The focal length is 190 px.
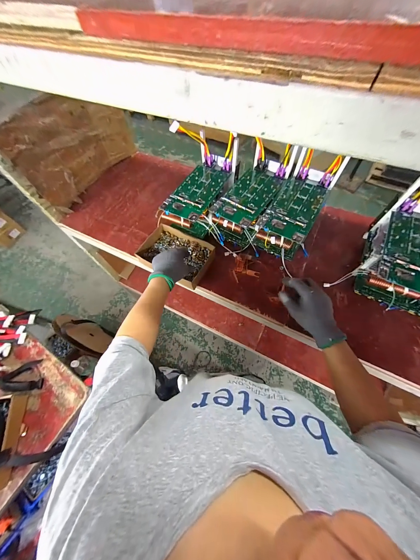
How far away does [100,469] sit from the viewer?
173 mm

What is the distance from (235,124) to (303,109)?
5.8cm

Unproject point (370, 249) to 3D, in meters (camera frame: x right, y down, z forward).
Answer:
(0.458, -0.088, 0.554)

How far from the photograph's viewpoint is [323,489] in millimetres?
182

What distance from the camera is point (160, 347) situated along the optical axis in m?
1.407

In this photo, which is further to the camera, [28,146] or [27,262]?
[27,262]

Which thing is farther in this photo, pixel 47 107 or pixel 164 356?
pixel 164 356

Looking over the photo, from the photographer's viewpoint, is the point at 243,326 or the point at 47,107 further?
the point at 243,326

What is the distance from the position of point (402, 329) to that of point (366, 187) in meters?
2.272

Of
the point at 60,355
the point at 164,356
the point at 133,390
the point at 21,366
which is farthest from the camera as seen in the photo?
the point at 164,356

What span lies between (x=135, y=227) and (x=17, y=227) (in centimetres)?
209.1

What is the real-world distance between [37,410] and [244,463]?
726mm

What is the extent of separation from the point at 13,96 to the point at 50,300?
1.561 meters

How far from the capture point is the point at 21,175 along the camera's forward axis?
58.9 centimetres

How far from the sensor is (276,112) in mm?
158

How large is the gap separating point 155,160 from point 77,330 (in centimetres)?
104.6

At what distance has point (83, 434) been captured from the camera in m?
0.210

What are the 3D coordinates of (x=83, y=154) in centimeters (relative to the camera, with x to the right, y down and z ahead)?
(-48.3, -47.9, 74.1)

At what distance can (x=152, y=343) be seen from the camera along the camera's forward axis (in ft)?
1.322

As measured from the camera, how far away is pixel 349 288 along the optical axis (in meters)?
0.546

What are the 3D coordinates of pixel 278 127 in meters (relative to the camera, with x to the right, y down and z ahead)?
(0.059, -0.130, 0.165)

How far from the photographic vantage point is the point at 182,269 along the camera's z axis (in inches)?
19.14

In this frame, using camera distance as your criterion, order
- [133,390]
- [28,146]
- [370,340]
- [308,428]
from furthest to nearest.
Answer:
[28,146], [370,340], [133,390], [308,428]
